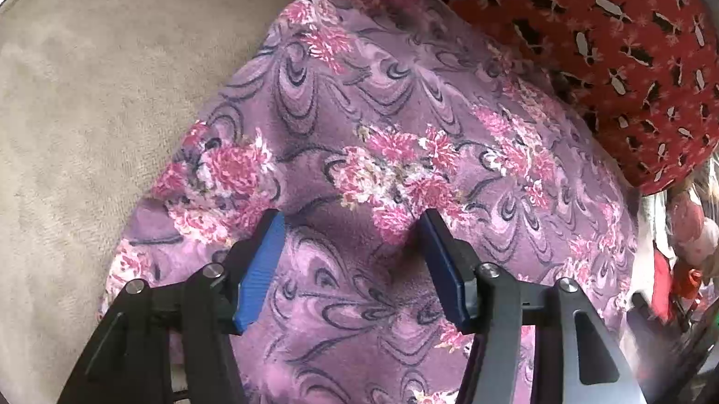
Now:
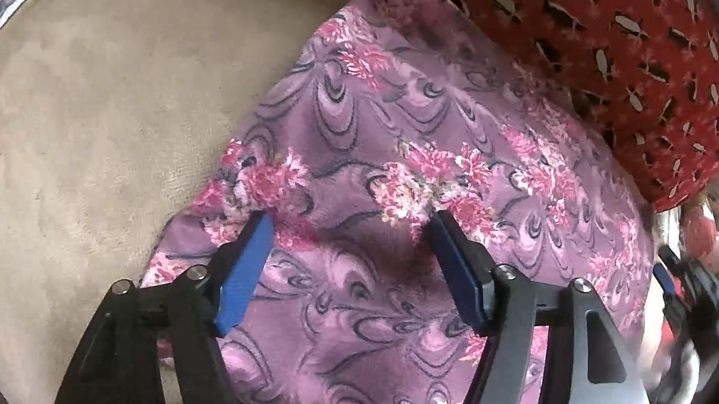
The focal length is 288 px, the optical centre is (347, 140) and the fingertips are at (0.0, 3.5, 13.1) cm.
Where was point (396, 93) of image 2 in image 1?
[358, 75]
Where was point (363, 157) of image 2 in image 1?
[321, 142]
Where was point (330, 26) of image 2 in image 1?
[296, 7]
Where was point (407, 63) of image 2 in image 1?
[373, 44]
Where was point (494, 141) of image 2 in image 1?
[463, 122]
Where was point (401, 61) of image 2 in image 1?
[366, 42]
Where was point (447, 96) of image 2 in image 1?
[412, 77]
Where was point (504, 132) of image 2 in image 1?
[476, 112]
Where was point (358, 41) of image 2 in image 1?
[323, 23]
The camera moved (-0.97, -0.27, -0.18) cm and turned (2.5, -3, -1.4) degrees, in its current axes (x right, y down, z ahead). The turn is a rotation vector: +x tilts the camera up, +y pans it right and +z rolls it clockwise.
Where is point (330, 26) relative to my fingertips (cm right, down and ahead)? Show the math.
Match in image 1: (296, 7)
Lens distortion: too large to triangulate
Estimated depth ~ 14.0 cm
Right of the camera ~ -0.9 cm
Down from the camera ~ -5.9 cm
Offset = (right, down, depth) - fingertips = (-0.9, -5.9, 14.0) - (0.0, 3.5, 13.1) = (-0.9, -9.4, 0.9) cm
Between the fingers? no
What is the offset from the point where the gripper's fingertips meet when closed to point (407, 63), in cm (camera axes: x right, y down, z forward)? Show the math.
Match in image 1: (373, 44)
Lens distortion: too large to triangulate
Estimated depth ~ 15.4 cm
Right of the camera ~ 3.3 cm
Down from the camera ~ -4.3 cm
Offset = (right, down, depth) - fingertips = (3.3, -4.3, 15.4) - (0.0, 3.5, 13.1) = (3.3, -7.8, 2.3) cm
Between the fingers? no
